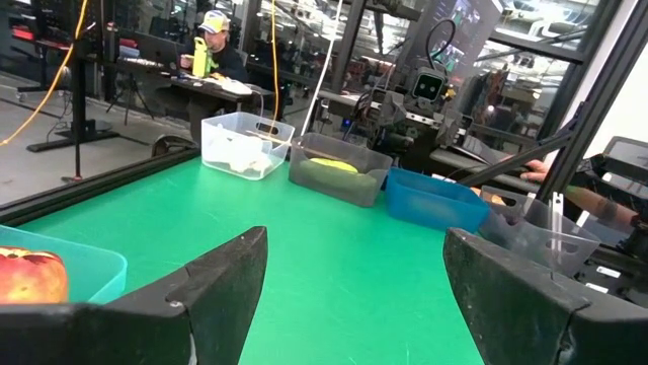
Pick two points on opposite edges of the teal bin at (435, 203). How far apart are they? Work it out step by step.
Actual size ≈ 18.8 cm
Opposite edges: (386, 190), (485, 217)
Apparent size = √((485 − 386)² + (217 − 190)²) = 103 px
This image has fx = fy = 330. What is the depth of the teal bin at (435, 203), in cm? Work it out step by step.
Depth = focal length × actual size / apparent size = 330 × 18.8 / 103 = 60.2 cm
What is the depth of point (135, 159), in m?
2.517
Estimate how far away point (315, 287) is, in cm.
37.4
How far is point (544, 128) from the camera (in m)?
3.219
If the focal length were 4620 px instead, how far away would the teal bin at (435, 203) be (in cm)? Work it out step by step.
Depth = focal length × actual size / apparent size = 4620 × 18.8 / 103 = 843.3 cm
